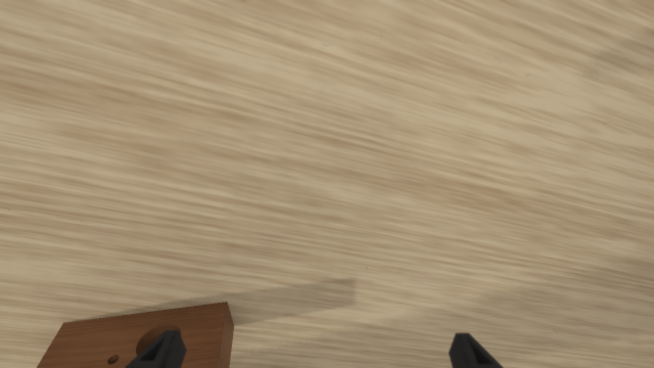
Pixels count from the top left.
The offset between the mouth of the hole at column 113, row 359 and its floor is 0.005 m.
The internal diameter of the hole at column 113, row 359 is 0.007 m.
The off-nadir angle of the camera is 32°.
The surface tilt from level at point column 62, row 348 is 90°.
